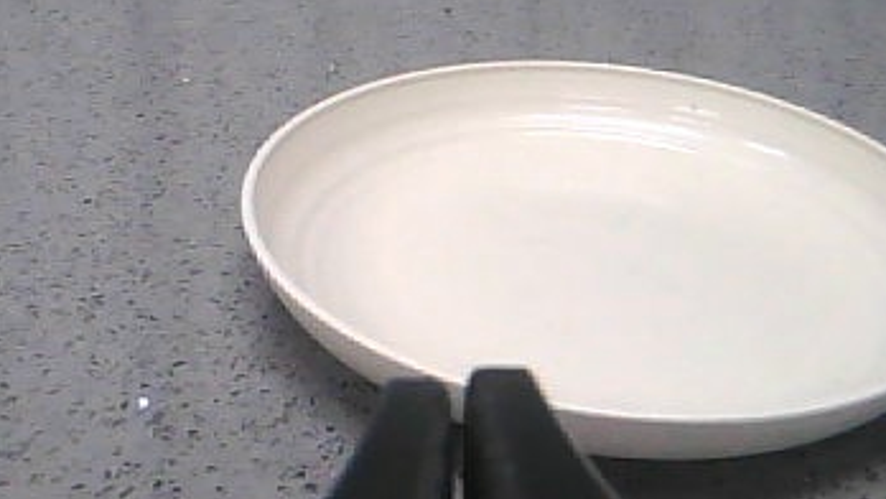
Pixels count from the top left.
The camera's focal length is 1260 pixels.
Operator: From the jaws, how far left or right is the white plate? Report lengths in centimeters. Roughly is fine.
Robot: Approximately 8 cm right.
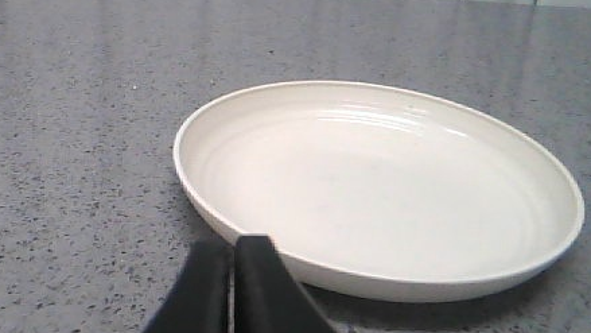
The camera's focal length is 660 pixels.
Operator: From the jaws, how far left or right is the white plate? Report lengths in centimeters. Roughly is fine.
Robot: Approximately 9 cm right.
